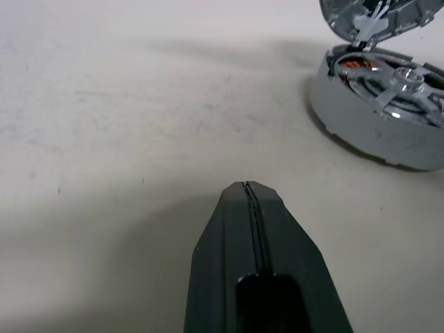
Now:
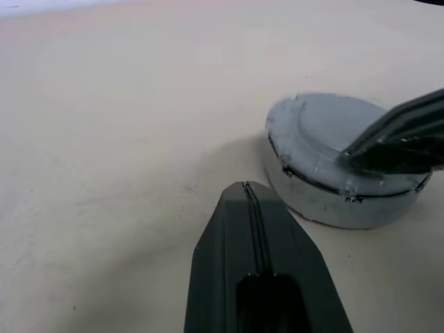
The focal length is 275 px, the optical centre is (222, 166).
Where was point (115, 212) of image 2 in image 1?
[120, 96]
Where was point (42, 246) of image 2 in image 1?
[27, 107]
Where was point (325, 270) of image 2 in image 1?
on the gripper
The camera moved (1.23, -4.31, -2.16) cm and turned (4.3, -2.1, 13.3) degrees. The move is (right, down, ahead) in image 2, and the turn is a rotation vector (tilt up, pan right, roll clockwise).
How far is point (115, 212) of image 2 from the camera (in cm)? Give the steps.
Match in image 1: (120, 96)
Lens distortion: small
Corrected for the turn = (120, 96) rotated by (-4.3, 2.1, -13.3) degrees = (122, 142)
Parallax in y = 142 − 212 = -70 px
Pixels from centre = 142 − 166 = -24 px
Depth = (focal length × move down − pixels from centre × move ahead) / parallax = (275 × (-4.31) − (-24) × (-2.16)) / (-70) = (-1185.25 − 51.84) / (-70) = -1237.09 / (-70) = 17.7 cm
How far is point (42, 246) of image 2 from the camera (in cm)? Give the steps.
Match in image 1: (27, 107)
Lens distortion: small
Corrected for the turn = (27, 107) rotated by (-4.3, 2.1, -13.3) degrees = (37, 173)
Parallax in y = 173 − 246 = -73 px
Pixels from centre = 173 − 166 = 7 px
Depth = (focal length × move down − pixels from centre × move ahead) / parallax = (275 × (-4.31) − 7 × (-2.16)) / (-73) = (-1185.25 − (-15.12)) / (-73) = -1170.13 / (-73) = 16.0 cm
